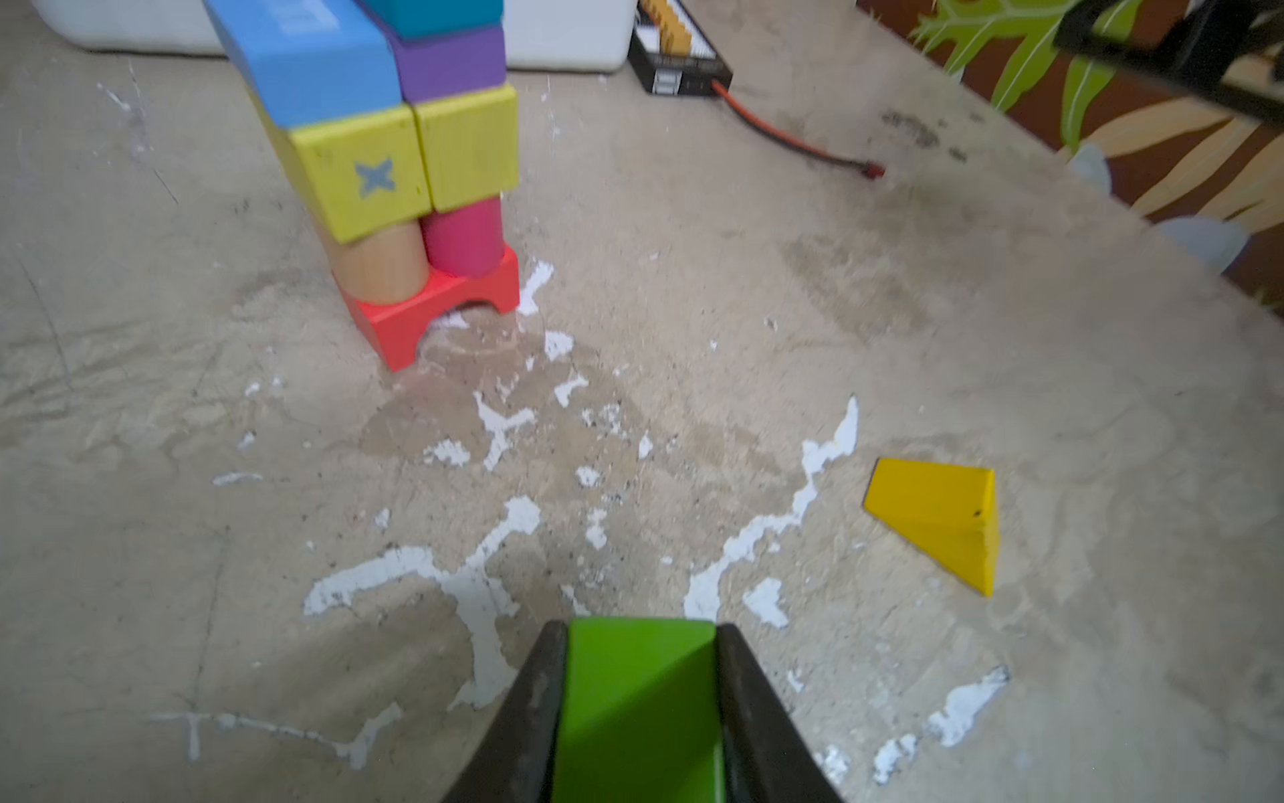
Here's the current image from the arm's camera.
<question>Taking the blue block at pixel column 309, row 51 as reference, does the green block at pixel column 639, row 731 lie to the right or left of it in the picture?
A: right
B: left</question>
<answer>A</answer>
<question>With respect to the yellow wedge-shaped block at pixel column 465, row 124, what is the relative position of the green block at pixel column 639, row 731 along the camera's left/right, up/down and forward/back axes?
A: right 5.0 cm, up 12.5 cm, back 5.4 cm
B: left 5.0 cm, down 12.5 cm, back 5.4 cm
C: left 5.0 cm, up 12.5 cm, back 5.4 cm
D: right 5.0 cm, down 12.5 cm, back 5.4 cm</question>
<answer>D</answer>
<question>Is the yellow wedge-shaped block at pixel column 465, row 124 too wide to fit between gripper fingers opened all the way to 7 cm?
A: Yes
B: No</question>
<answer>B</answer>
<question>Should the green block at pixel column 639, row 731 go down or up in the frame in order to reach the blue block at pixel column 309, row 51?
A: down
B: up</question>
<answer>B</answer>
